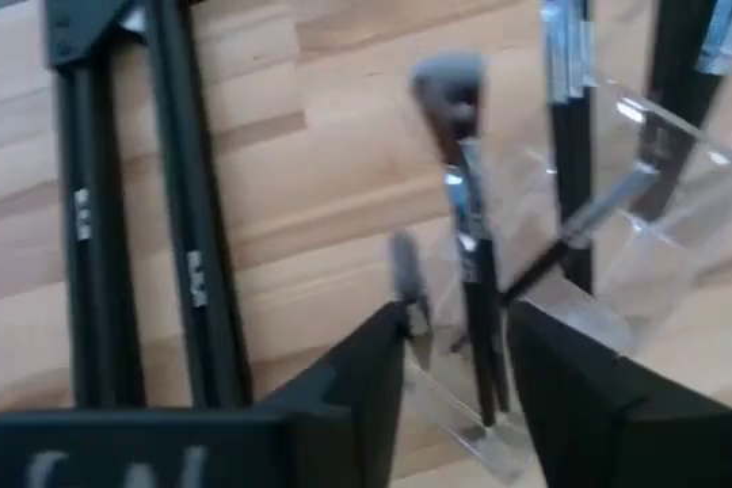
(1) depth of the black frame rail at 106,218
No need to be exact. Use a full sentence.
Solution: Measured from the camera, the black frame rail at 106,218 is 0.23 meters away.
(2) What's the sideways correction so the jaws line up with the black frame rail at 106,218? No need to be exact. Use a full sentence.
Solution: The lateral shift required before the jaws line up with the black frame rail at 106,218 is 0.17 meters to the left.
